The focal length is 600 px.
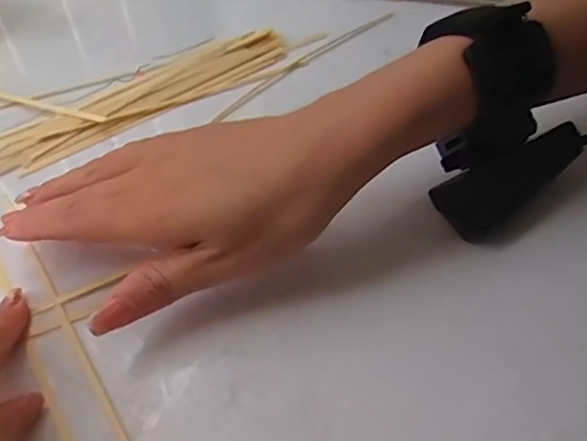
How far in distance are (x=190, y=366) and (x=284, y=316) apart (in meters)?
0.044

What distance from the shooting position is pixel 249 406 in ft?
0.763

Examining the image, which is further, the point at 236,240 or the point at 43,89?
the point at 43,89

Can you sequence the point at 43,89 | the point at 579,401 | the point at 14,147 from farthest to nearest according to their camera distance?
the point at 43,89
the point at 14,147
the point at 579,401

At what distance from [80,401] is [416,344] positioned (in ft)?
0.447

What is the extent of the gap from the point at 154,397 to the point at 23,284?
9.1 centimetres

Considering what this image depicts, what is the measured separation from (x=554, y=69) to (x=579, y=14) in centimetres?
2.4

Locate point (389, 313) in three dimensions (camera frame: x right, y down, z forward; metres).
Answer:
(0.041, 0.040, 0.260)

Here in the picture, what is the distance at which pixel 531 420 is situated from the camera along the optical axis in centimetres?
22.3

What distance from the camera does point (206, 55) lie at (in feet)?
1.295

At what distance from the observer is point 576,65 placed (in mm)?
263

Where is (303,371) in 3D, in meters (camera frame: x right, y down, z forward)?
(0.004, 0.060, 0.241)

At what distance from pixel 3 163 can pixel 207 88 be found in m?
0.126

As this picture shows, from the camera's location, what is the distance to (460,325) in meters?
0.254

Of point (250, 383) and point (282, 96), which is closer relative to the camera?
point (250, 383)

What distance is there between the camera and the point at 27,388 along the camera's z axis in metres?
0.243

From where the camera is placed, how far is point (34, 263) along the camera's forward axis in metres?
0.285

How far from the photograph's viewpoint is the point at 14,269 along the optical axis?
28.3 cm

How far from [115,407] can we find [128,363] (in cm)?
1.9

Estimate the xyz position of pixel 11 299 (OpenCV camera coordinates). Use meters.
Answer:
(-0.124, 0.035, 0.265)

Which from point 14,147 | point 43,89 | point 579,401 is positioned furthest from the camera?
point 43,89

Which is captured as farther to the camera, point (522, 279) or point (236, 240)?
point (522, 279)

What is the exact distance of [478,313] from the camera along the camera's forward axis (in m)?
0.257
